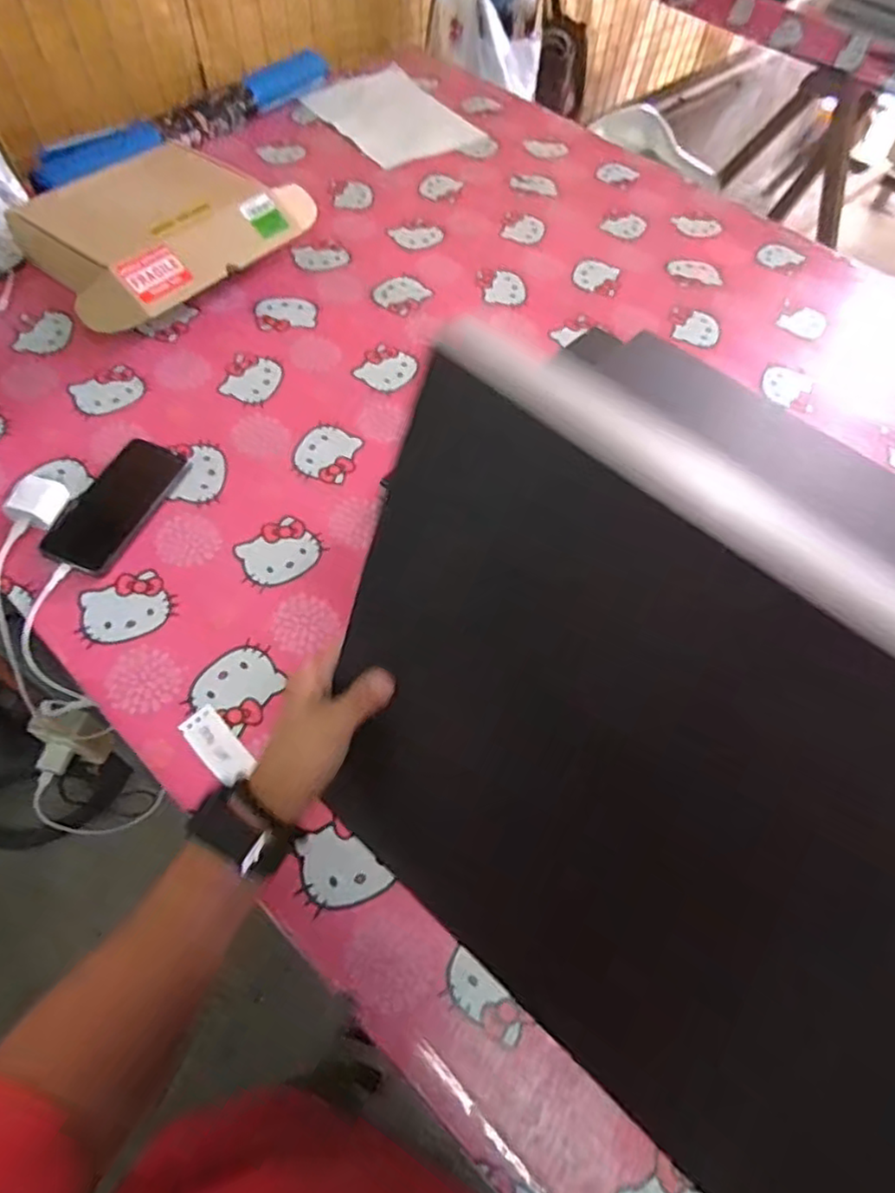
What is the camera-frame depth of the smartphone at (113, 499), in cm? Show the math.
Edge pixels: (161, 446), (65, 564)
Real size parallel to the image plane ≈ 16.1 cm
Apparent size = √((161 − 65)² + (564 − 446)²) = 152 px
Focal length ≈ 640 px
Depth = focal length × real size ÷ apparent size = 640 × 16.1 ÷ 152 = 67.8 cm
